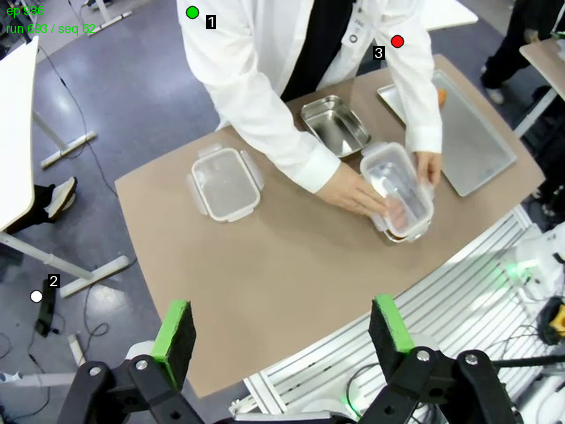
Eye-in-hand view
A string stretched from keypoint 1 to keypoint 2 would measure 1.926 meters.
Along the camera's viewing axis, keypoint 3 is 0.604 meters out.
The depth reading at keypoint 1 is 0.469 meters.
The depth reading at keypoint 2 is 1.528 meters.
